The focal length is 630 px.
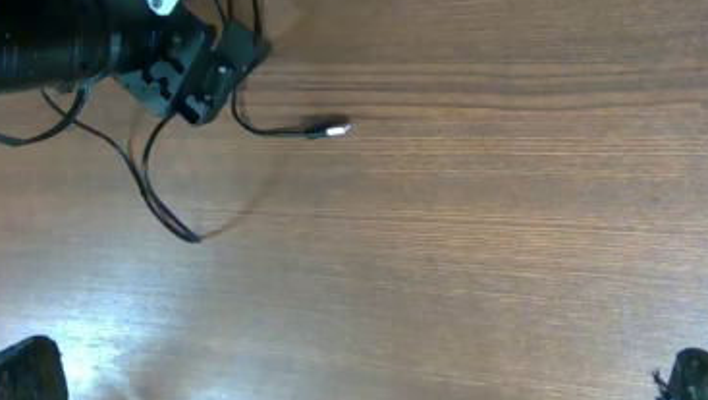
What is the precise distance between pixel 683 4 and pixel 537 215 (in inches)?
5.82

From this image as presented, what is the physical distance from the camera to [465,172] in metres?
0.400

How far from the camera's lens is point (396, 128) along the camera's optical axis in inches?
16.24

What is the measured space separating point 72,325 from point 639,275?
444 millimetres

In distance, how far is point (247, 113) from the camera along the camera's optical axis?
0.452 meters

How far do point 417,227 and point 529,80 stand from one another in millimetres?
119

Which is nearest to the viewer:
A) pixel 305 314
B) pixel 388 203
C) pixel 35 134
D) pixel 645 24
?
pixel 645 24

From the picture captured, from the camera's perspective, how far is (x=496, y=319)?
0.407 meters

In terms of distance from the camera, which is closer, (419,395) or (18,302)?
(419,395)

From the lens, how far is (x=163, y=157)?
484 mm

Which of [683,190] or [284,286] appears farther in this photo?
[284,286]

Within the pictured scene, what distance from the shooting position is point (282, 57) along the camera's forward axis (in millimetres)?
436

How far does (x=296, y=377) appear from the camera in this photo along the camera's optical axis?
468 millimetres

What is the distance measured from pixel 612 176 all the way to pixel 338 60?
190 millimetres

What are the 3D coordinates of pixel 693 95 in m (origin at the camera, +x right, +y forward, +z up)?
(0.193, 0.346, 0.059)

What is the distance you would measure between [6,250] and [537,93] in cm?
46.6

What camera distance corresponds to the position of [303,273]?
45.3cm

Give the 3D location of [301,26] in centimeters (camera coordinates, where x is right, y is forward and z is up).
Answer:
(-3.6, 42.7, 12.0)

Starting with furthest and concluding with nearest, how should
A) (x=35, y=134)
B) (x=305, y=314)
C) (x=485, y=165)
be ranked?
(x=35, y=134), (x=305, y=314), (x=485, y=165)

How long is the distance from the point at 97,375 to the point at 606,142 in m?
0.440

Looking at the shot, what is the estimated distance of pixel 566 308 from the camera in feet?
1.278

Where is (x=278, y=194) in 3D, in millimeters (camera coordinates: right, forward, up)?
(-53, 452, 5)

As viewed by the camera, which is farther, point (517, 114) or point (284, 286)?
point (284, 286)
